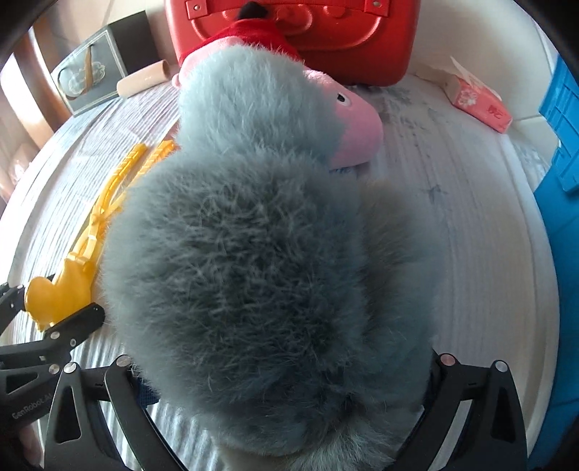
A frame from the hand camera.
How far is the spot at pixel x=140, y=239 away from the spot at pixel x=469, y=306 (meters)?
Around 0.163m, point to point.
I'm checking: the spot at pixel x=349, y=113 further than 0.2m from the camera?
no
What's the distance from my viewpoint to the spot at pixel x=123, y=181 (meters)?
It's 0.161m away.
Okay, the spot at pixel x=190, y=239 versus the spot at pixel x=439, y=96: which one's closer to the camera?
Pretty sure it's the spot at pixel x=190, y=239.
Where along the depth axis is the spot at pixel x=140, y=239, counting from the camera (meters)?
I'd estimate 0.033m.
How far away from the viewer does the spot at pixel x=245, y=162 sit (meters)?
Roughly 0.032m.
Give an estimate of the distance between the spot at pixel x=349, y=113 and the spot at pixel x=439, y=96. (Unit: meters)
approx 0.293m
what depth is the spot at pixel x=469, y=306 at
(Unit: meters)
0.102m.
